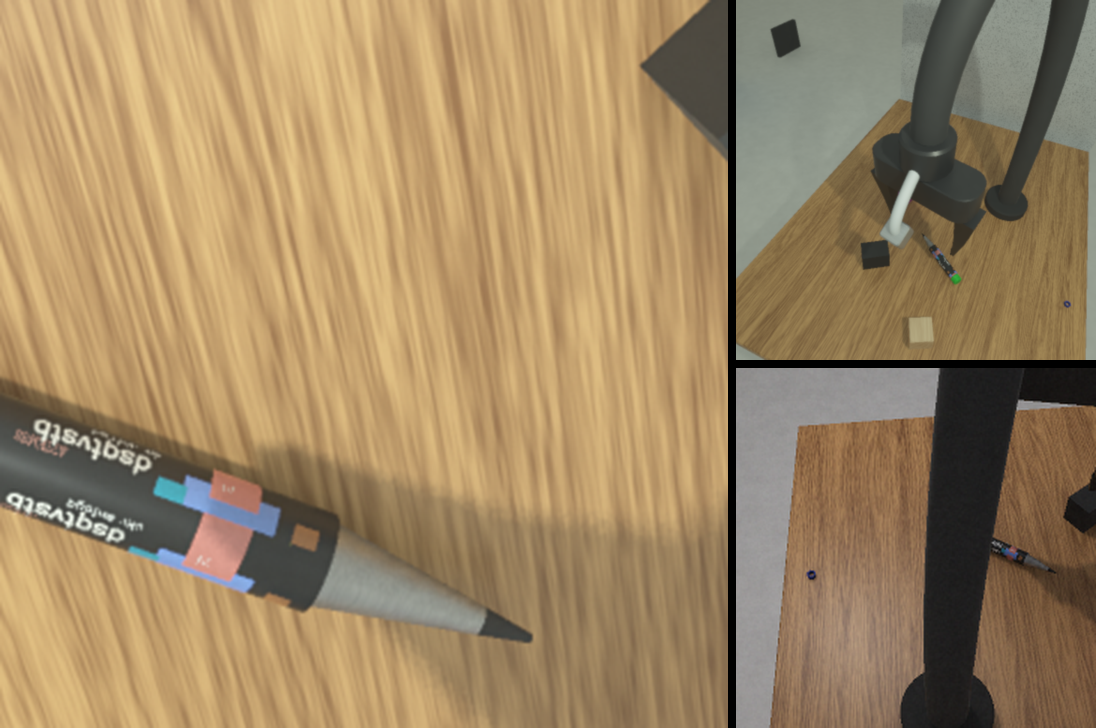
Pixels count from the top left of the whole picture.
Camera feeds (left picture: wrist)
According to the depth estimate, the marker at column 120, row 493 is 0.20 m from the camera.
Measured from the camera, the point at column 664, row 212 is 0.20 m away.
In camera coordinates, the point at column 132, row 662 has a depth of 0.23 m.
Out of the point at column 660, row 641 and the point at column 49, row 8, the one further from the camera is the point at column 660, row 641.
